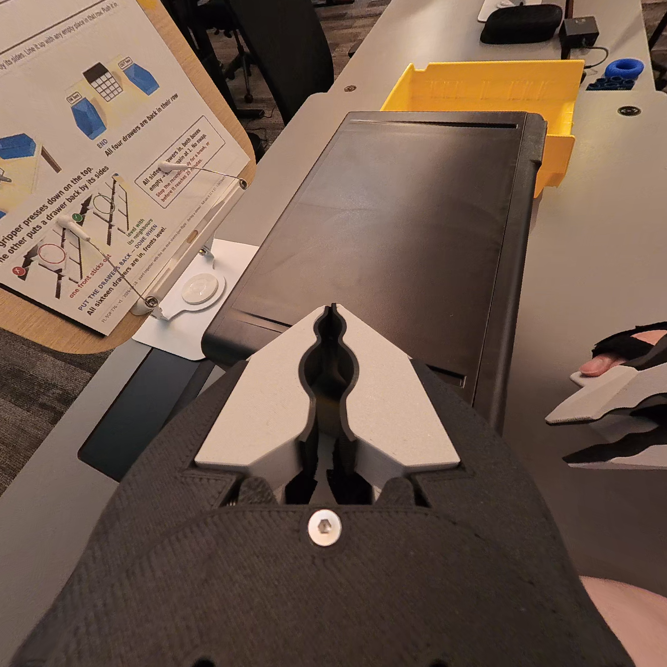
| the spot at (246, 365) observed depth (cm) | 9.4 |
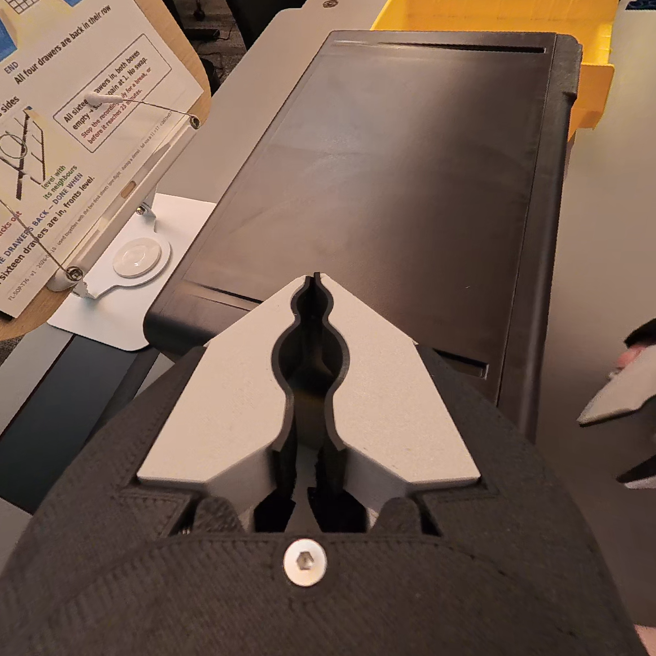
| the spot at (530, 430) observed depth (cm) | 12.4 |
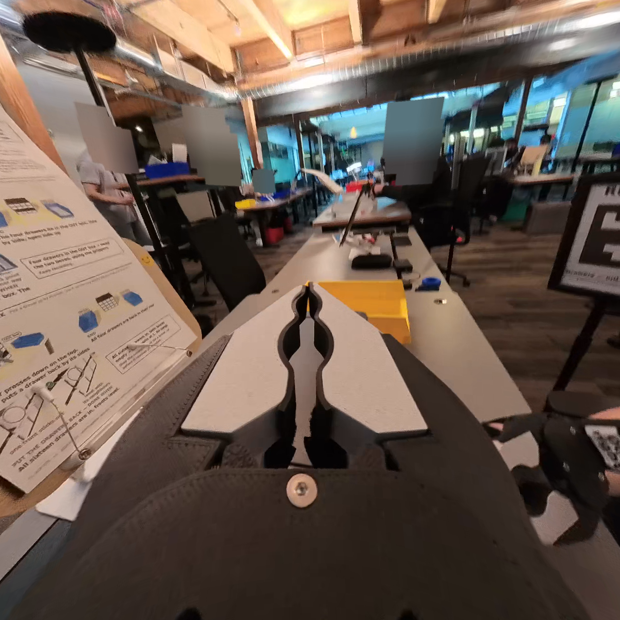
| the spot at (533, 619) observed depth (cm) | 3.6 |
